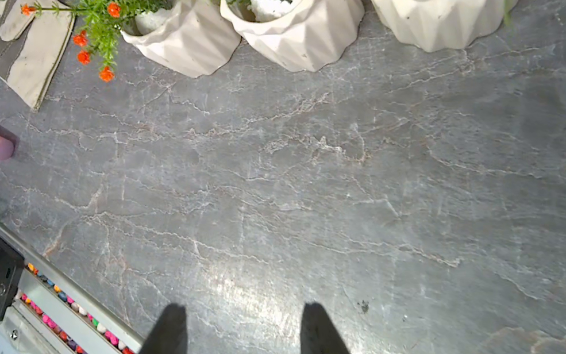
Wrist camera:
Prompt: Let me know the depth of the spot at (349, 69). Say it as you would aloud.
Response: twelve inches

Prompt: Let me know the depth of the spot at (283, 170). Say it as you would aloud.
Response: twelve inches

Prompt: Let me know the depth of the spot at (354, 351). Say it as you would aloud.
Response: eleven inches

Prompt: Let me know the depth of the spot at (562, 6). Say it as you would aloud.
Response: ten inches

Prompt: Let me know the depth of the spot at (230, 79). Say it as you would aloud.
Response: thirteen inches

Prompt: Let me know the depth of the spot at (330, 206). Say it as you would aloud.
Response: twelve inches

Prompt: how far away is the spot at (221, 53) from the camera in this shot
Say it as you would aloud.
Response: thirteen inches

